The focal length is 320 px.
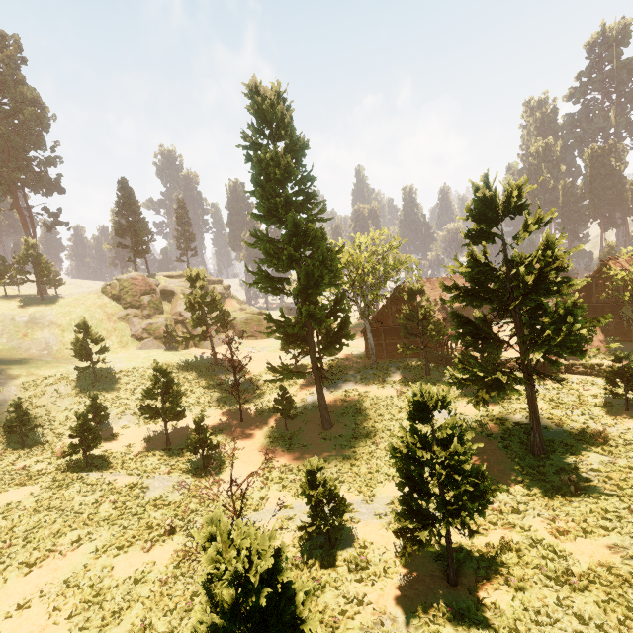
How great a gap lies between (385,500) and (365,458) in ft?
14.1

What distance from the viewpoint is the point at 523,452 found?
16578mm

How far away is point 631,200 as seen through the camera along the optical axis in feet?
230

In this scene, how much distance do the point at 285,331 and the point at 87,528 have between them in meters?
14.6

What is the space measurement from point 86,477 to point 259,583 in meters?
18.0

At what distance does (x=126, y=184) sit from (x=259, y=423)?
46.9 metres

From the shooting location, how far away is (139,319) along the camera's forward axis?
143 ft

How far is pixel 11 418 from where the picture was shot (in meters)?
21.9

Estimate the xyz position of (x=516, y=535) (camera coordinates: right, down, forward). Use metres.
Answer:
(7.23, 7.91, 11.42)

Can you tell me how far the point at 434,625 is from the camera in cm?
849

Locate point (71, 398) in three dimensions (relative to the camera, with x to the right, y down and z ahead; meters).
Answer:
(-21.89, 7.30, 28.30)

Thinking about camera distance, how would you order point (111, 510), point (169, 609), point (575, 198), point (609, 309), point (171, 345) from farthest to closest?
point (575, 198)
point (171, 345)
point (609, 309)
point (111, 510)
point (169, 609)

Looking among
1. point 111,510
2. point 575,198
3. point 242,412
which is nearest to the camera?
point 111,510

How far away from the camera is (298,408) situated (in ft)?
90.5

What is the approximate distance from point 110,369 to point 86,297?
1766 cm

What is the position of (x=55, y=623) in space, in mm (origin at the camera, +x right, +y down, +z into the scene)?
(-8530, 10052, 10359)

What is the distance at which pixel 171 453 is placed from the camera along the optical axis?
2195 centimetres

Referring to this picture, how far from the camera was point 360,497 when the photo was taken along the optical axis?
642 inches

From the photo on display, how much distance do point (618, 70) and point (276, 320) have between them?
4547 inches

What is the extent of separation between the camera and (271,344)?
48.8 meters

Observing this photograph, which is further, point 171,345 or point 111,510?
point 171,345

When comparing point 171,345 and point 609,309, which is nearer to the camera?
point 609,309

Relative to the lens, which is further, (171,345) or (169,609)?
(171,345)
